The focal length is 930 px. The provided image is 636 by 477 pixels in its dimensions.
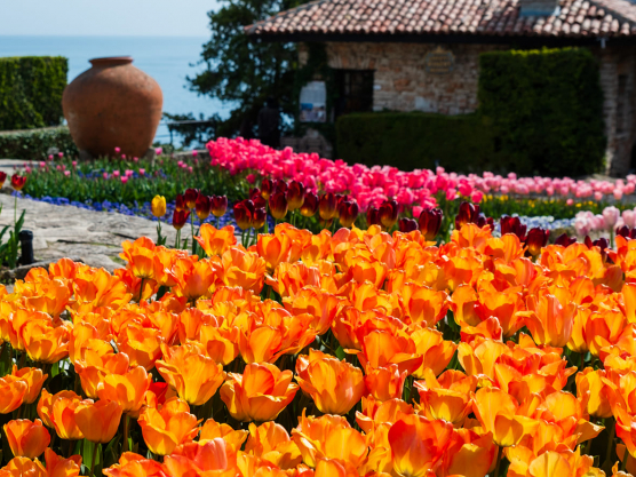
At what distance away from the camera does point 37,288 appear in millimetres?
2733

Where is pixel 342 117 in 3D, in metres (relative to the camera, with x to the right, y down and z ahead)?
(0.55, -2.75, 21.28)

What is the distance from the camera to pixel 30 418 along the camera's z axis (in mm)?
2263

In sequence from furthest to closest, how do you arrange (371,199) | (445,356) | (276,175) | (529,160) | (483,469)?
(529,160) → (276,175) → (371,199) → (445,356) → (483,469)

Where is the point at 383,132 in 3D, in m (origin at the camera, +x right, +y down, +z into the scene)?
(1.44, -2.34, 20.70)

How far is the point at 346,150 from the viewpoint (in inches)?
843

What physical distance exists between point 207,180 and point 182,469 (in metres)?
9.60

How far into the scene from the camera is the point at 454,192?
23.5 feet

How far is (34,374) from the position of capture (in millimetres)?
2017

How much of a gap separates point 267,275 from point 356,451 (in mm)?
1689

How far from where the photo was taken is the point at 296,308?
2555 mm

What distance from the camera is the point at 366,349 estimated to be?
212 cm

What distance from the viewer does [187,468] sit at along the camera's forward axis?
1.42 m

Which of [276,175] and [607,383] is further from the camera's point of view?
[276,175]

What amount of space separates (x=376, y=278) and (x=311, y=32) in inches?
764

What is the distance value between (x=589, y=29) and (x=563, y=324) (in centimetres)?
1968

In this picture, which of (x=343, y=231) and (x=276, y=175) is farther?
(x=276, y=175)

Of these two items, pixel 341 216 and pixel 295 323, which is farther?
pixel 341 216

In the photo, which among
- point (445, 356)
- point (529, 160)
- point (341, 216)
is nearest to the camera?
point (445, 356)

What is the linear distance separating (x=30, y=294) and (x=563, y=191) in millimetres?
7073

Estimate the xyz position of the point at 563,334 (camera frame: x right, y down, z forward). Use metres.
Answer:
(0.63, 0.25, 2.44)

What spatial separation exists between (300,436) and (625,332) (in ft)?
3.43

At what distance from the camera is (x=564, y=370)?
210cm
